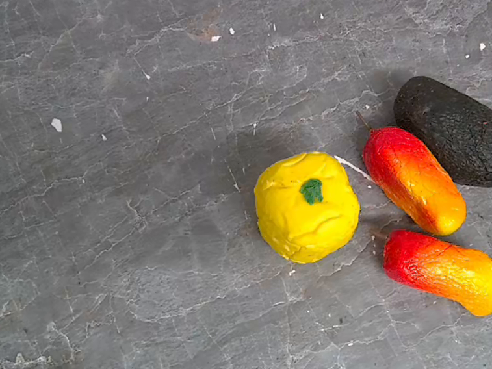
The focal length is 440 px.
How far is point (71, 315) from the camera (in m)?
0.284
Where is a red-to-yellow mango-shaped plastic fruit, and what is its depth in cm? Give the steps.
Position in the image: (433, 266)
Endpoints: (433, 293), (454, 245)
Apparent size = sqrt((454 - 433)^2 + (293 - 245)^2) = 52 px
True size: about 3.2 cm
Distance = focal length * true size / apparent size = 440 * 3.2 / 52 = 27.1 cm
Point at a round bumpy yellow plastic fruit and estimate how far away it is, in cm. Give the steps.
Position in the image: (303, 193)
Endpoints: (285, 160), (326, 255)
Apparent size = sqrt((326 - 285)^2 + (255 - 160)^2) = 103 px
True size: about 5.8 cm
Distance = focal length * true size / apparent size = 440 * 5.8 / 103 = 24.8 cm
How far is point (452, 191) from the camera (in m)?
0.290
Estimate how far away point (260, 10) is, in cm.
34.3
